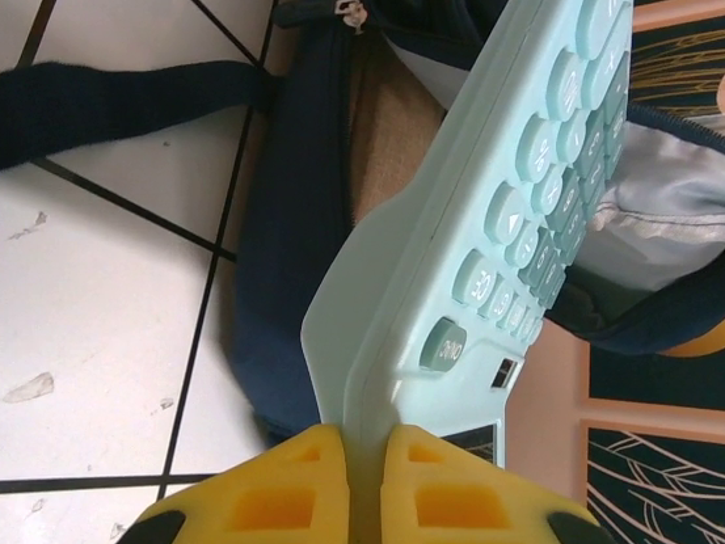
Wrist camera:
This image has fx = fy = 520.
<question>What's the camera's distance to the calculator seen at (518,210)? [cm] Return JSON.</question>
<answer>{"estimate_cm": 10.6}</answer>
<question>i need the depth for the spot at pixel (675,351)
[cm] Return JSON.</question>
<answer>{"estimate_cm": 73.7}</answer>
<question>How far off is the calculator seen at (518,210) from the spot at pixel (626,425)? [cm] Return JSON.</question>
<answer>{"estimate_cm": 75.0}</answer>
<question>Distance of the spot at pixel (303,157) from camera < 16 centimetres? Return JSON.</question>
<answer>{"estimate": false}</answer>
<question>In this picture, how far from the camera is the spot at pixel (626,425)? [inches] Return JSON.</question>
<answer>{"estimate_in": 28.9}</answer>
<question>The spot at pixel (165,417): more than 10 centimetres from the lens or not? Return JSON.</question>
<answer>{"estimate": true}</answer>
